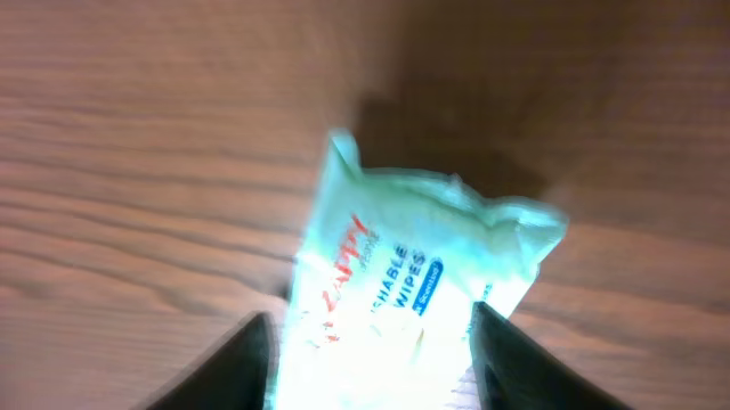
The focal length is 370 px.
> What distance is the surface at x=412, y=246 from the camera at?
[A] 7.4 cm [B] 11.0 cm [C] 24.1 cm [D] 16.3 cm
B
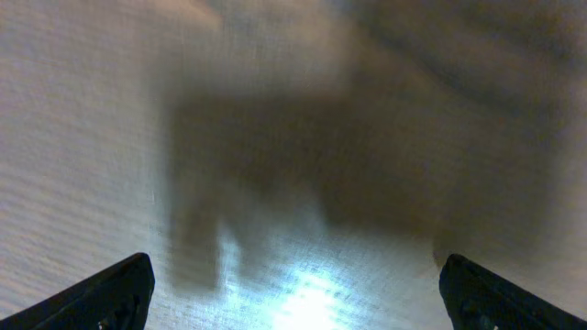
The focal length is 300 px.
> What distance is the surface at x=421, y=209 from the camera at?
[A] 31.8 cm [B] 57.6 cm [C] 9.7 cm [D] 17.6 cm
C
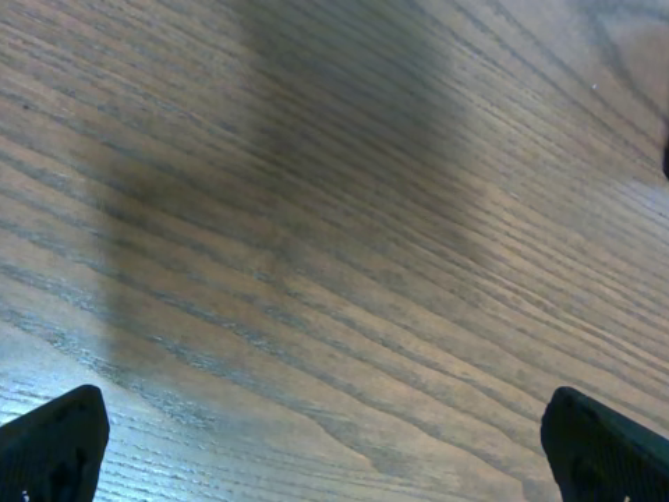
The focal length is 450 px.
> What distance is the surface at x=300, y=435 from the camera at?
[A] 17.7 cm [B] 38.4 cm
A
